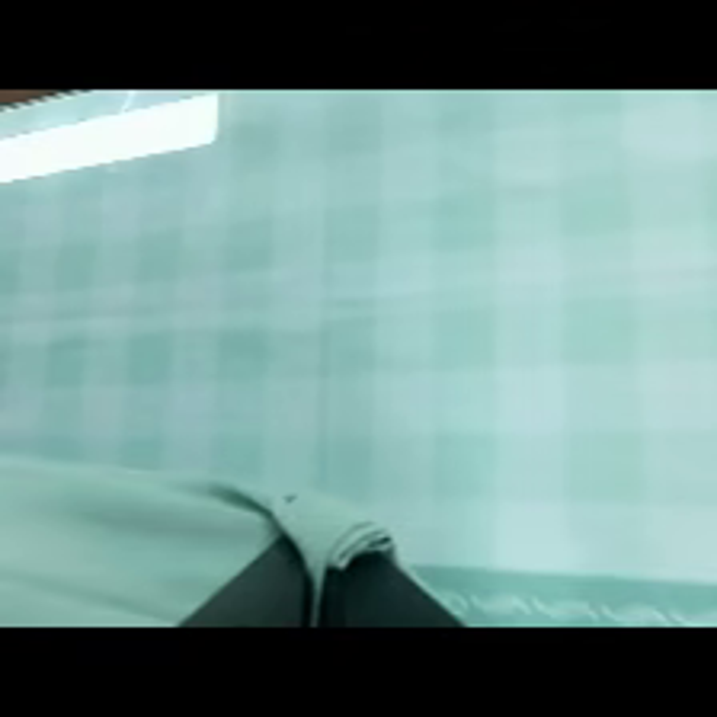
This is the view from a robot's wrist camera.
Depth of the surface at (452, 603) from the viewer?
0.397 m
